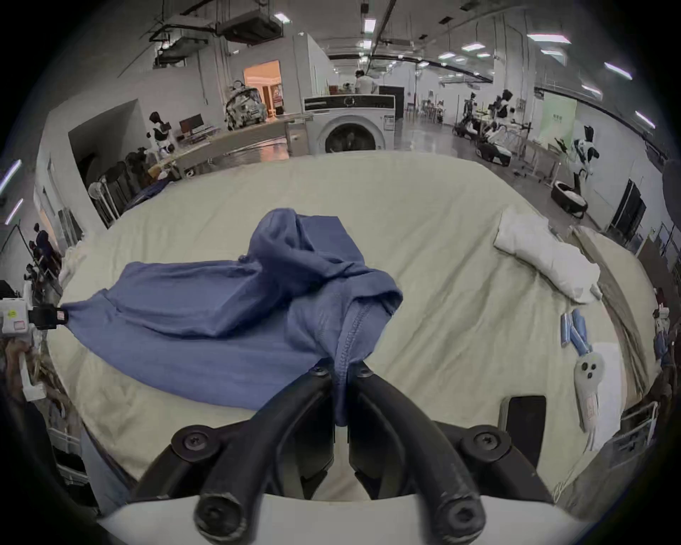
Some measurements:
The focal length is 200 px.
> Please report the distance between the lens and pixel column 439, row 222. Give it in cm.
39.5 cm.
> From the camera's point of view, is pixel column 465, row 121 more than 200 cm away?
Yes.
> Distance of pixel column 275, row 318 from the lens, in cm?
23.9 cm.
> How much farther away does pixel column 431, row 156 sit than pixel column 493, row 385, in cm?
56.0 cm.
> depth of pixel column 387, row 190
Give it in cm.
49.9 cm.
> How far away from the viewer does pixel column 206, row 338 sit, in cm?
22.1 cm.
